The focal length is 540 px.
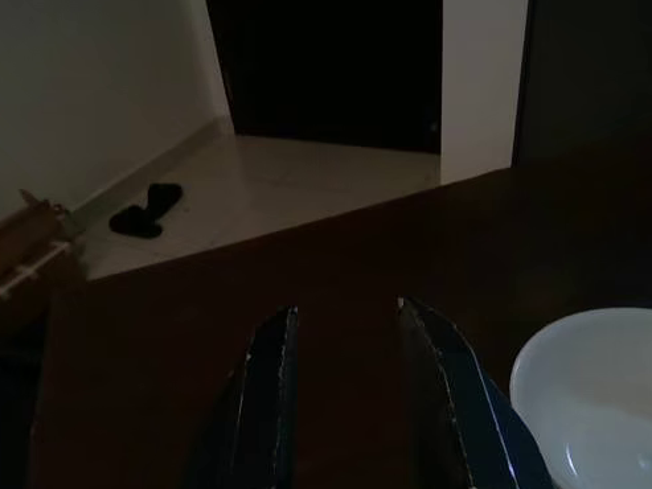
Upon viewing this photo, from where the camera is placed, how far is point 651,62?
0.889m

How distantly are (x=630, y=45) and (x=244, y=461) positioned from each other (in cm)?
101.5

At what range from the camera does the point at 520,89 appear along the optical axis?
92.6cm

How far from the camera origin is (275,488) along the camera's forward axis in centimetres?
6.6

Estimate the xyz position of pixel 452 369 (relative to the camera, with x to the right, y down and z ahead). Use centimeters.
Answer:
(1.9, 1.9, 8.2)

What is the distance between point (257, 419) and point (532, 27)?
969 mm

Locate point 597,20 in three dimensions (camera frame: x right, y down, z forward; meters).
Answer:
(0.431, -0.357, 0.877)

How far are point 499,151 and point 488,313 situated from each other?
2.143 ft

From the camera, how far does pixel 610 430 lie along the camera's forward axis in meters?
0.295

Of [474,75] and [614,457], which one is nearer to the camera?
[614,457]

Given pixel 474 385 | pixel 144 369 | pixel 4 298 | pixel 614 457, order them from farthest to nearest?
pixel 4 298 → pixel 144 369 → pixel 614 457 → pixel 474 385

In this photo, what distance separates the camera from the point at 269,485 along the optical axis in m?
0.065

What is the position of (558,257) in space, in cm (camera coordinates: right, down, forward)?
(18.7, 1.0, 44.2)

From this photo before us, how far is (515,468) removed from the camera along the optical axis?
0.069 m

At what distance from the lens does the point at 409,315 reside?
0.333 ft

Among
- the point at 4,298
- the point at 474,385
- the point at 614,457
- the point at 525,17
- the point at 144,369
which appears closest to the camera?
the point at 474,385

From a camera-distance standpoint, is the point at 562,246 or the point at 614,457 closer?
the point at 614,457

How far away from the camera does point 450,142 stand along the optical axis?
3.271 ft

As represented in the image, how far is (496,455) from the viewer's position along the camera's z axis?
0.230 feet

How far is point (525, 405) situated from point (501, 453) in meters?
0.234

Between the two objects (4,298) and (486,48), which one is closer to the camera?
(486,48)

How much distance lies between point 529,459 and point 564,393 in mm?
257

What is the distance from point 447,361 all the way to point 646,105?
1011mm
